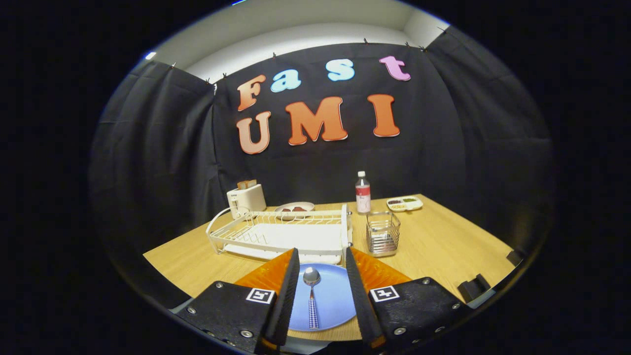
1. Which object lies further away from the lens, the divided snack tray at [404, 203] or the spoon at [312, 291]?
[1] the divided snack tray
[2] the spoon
1
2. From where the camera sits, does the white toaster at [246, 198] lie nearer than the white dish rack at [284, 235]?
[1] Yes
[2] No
2
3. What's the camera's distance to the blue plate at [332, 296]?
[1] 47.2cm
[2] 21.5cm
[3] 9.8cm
2
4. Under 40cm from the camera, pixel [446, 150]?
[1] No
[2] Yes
1
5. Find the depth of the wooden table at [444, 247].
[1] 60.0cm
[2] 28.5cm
2
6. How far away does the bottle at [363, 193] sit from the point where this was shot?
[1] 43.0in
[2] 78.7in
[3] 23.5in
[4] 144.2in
3
